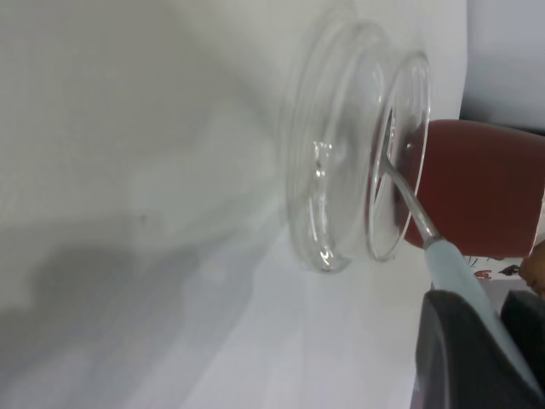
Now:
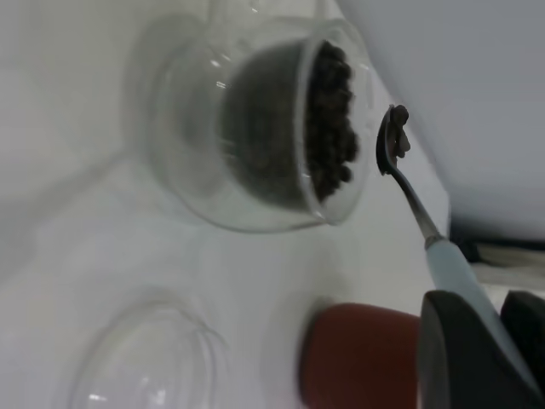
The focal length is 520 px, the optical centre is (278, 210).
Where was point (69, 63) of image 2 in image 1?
out of view
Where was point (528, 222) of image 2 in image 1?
[527, 102]
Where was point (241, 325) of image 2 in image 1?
[376, 103]
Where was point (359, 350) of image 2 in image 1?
[473, 157]
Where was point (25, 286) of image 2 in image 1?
out of view
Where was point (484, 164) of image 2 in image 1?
[519, 22]
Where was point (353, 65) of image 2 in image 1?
out of view
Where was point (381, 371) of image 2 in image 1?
[498, 178]
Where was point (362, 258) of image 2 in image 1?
[432, 86]
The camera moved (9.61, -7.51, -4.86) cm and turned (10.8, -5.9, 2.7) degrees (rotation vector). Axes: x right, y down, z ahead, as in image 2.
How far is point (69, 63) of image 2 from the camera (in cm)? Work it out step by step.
Match in image 1: out of view, so can't triangulate
Depth by eye ≈ 19.5 cm
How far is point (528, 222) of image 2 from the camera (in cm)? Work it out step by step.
Match in image 1: (527, 102)
Lens distortion: small
Without the rotation = (527, 102) rotated by (-10.8, 5.9, -2.7) degrees = (586, 185)
Shift in x = 586 − 528 = 58 px
Pixels from centre = 586 − 278 = 308 px
Depth = (focal length × move right − pixels from centre × move ahead) / shift = (520 × 9.61 − 308 × (-4.86)) / 58 = (4997.2 − (-1496.88)) / 58 = 6494.08 / 58 = 112.0 cm
